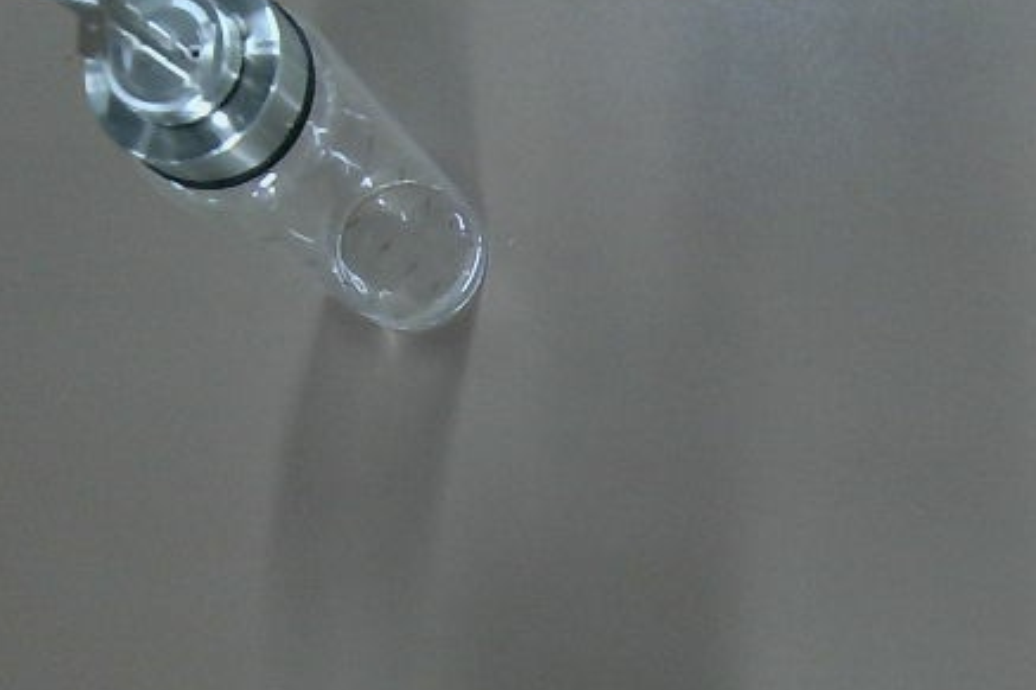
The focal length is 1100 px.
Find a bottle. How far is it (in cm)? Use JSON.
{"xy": [250, 122], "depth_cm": 26.7}
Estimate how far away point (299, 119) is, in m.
0.28
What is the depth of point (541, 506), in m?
0.41
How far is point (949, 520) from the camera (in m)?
0.40
